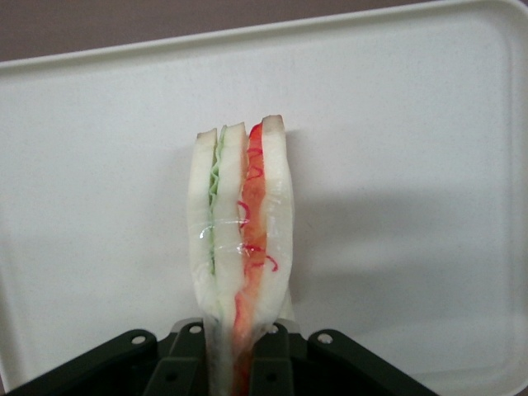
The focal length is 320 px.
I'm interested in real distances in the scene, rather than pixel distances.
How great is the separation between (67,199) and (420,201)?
0.240 m

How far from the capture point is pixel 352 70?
20.3cm

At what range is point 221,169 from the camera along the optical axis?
0.146 m

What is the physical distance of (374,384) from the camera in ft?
0.290

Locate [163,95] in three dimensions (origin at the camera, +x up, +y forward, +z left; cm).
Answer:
(7.0, 20.8, 6.7)

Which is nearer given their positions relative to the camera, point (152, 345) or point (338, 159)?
point (152, 345)

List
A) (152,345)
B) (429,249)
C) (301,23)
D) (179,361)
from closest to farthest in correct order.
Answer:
(179,361)
(152,345)
(301,23)
(429,249)

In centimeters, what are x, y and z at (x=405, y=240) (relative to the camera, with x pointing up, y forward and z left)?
(-2.6, 21.8, -9.5)

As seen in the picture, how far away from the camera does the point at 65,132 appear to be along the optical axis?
212mm

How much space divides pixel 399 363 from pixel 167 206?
7.90 inches

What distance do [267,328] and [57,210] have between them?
0.182 m

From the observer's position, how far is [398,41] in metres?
0.200

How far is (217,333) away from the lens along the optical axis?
0.117 m

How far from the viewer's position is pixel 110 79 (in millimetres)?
207

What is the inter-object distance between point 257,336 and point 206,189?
0.065m

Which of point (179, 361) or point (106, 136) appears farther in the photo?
point (106, 136)

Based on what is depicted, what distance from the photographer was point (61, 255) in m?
0.225
